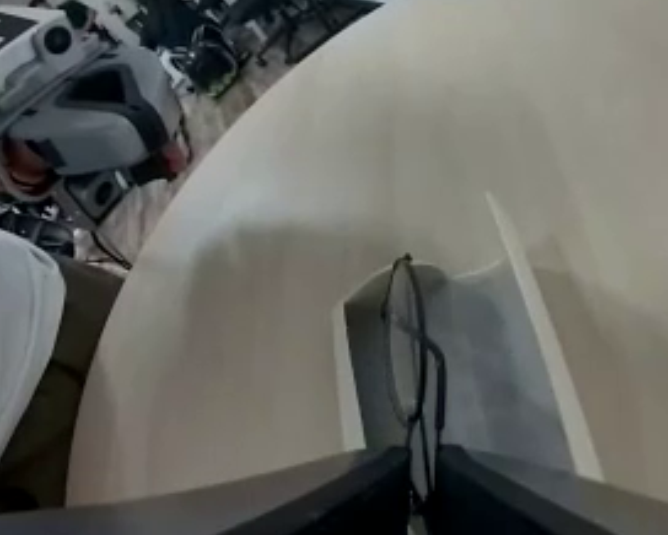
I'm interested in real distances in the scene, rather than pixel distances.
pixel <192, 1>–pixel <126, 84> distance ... 3105 millimetres
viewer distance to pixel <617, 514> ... 59 millimetres
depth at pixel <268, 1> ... 2109 millimetres
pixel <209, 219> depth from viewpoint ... 335 millimetres
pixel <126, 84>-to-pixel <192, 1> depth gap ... 2281 millimetres
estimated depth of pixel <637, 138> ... 127 millimetres
